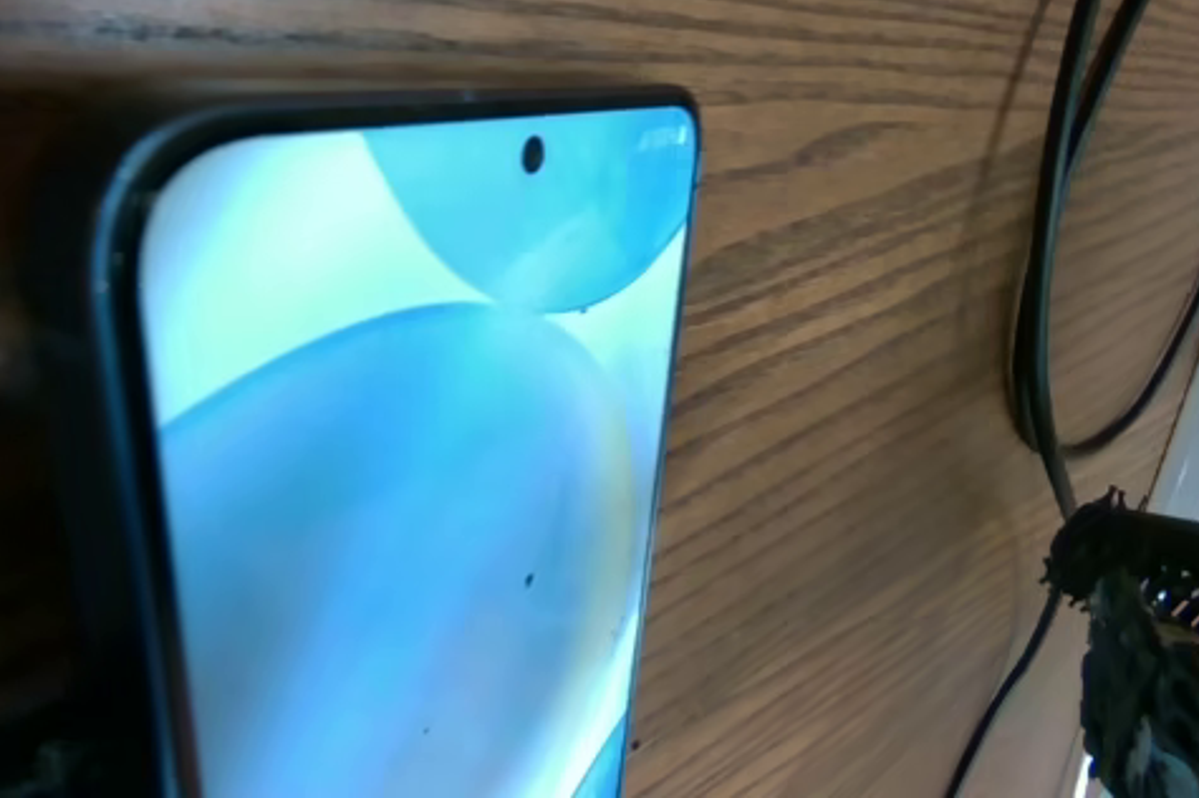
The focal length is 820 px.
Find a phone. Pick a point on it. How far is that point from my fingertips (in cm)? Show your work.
Where the fingertips would meet: pixel (701, 635), depth ~ 9.5 cm
Phone: pixel (362, 291), depth ~ 7.4 cm
Ahead = object depth - fingertip depth = 7.4 - 9.5 = -2.1 cm
Right of the fingertips ~ -3.1 cm
Down from the fingertips ~ -3.9 cm
Distance = sqrt(ahead**2 + right**2 + down**2) = sqrt((-2.1)**2 + (-3.1)**2 + (-3.9)**2) = 5.4 cm
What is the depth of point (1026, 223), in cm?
19.7
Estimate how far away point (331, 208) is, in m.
0.070
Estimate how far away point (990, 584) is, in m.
0.274
